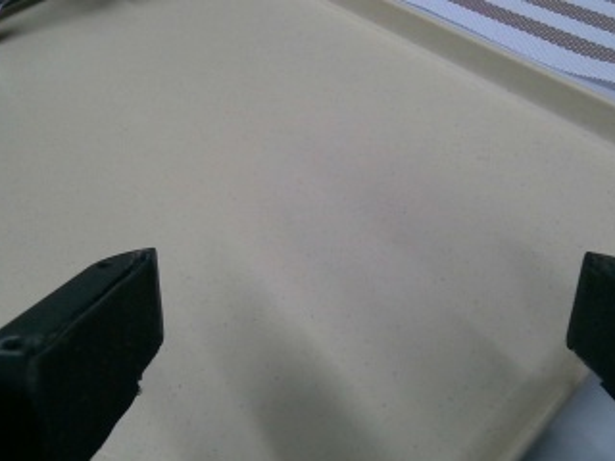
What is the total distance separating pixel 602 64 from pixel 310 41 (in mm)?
131

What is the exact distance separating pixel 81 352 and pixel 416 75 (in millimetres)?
168

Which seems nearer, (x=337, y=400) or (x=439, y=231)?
(x=337, y=400)

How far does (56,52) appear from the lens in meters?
0.24

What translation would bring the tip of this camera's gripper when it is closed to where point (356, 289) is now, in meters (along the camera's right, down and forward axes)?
(0.003, 0.012, 0.020)

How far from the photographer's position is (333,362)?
121 millimetres

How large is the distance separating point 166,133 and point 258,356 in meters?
0.11

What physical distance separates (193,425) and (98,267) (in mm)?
65

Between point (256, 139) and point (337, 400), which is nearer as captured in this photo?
point (337, 400)

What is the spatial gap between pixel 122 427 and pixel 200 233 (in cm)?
6.6

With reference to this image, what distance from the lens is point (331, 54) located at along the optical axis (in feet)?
0.65

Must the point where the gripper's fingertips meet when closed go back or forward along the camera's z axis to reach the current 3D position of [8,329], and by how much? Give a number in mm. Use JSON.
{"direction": "back", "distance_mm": 55}

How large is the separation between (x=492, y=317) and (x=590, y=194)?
58 mm

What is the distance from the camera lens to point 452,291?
12.7cm

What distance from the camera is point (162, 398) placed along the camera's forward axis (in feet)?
0.41

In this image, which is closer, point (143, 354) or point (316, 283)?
point (143, 354)

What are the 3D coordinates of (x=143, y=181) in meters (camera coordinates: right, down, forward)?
(-0.067, -0.020, 0.172)

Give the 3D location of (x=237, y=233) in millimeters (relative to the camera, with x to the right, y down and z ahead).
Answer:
(-25, 1, 151)

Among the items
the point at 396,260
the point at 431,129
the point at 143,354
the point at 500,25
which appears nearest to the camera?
the point at 143,354

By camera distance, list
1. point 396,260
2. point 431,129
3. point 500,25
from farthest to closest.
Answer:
point 500,25, point 431,129, point 396,260

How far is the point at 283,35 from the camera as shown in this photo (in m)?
0.21

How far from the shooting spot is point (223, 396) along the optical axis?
12.1 centimetres

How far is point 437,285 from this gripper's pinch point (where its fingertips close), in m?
0.03

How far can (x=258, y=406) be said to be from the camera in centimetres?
11.8

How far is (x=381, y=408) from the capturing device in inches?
4.42

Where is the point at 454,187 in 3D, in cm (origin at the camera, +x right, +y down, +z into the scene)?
(5.2, -1.5, 14.7)

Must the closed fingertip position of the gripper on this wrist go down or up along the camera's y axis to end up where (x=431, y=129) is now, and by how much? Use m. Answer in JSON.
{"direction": "up", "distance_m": 0.046}
